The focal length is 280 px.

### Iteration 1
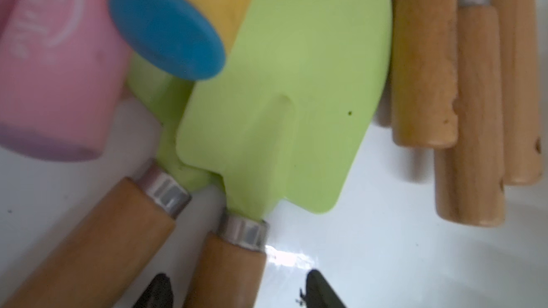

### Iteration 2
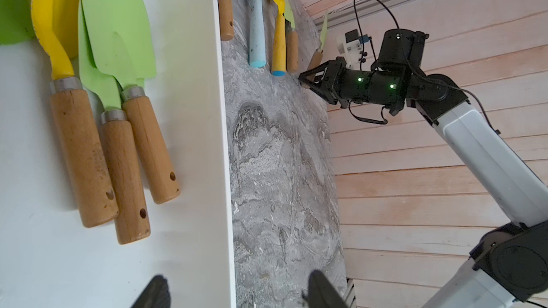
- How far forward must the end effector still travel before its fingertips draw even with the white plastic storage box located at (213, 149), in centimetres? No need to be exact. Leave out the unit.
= 13

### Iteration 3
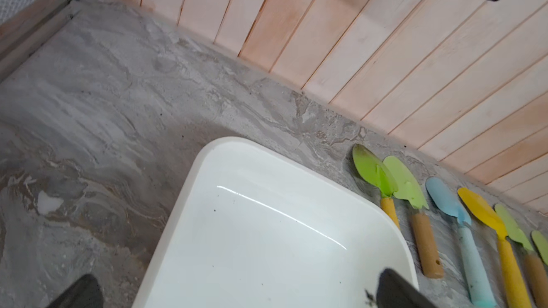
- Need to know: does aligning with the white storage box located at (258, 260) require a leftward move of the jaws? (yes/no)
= No.
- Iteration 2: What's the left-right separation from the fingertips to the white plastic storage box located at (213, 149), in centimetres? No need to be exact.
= 2 to the left
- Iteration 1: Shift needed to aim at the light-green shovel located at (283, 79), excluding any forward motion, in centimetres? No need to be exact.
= 1 to the right / 6 up
